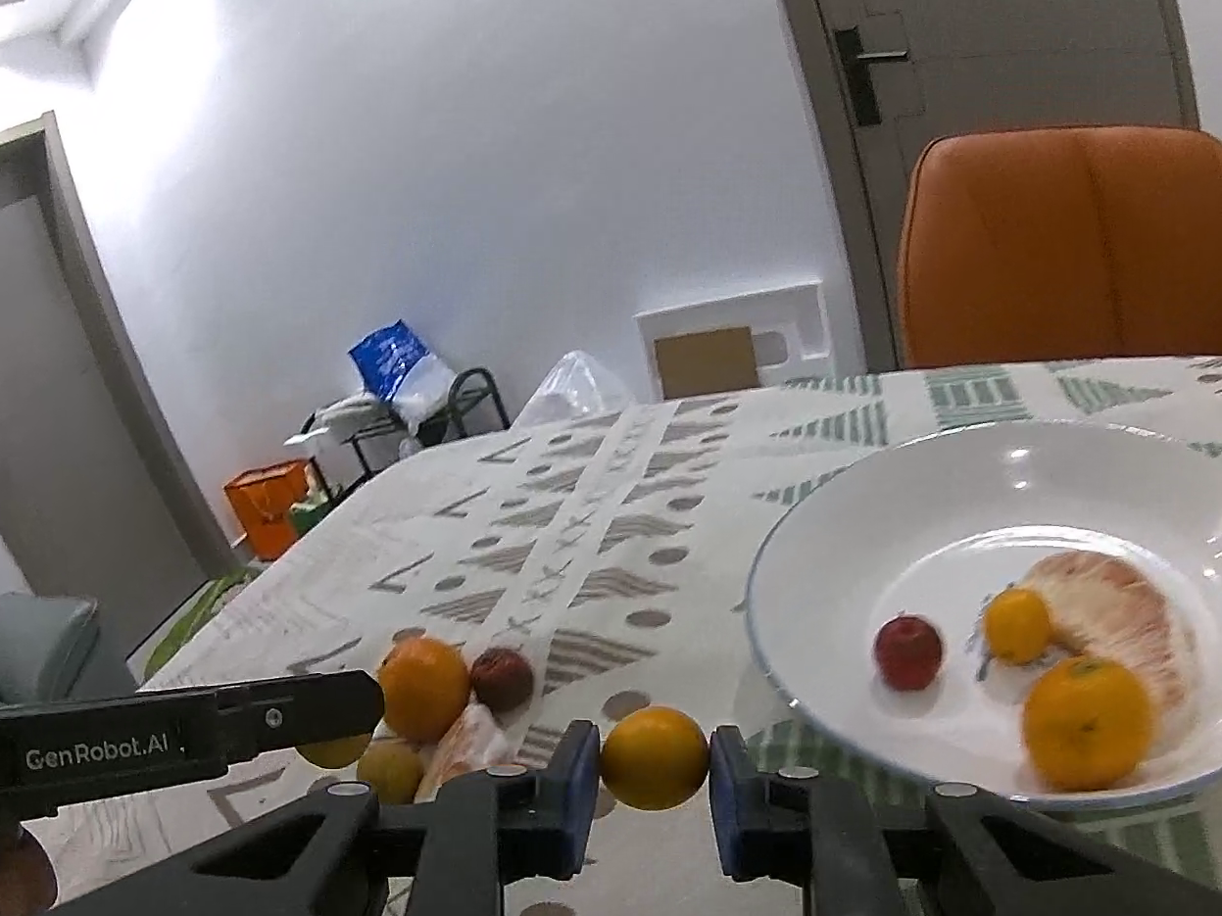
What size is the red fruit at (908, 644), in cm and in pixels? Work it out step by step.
Physical size ≈ 2.6 cm
Edge pixels: (908, 614), (908, 693)
Apparent size = 693 − 614 = 79 px
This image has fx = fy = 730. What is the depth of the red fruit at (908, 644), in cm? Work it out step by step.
Depth = focal length × physical size / apparent size = 730 × 2.6 / 79 = 24.0 cm
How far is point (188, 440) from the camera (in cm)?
237.0
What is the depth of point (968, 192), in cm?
57.9
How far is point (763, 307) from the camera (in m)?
1.63
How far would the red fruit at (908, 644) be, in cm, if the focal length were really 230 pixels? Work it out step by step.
Depth = focal length × physical size / apparent size = 230 × 2.6 / 79 = 7.6 cm
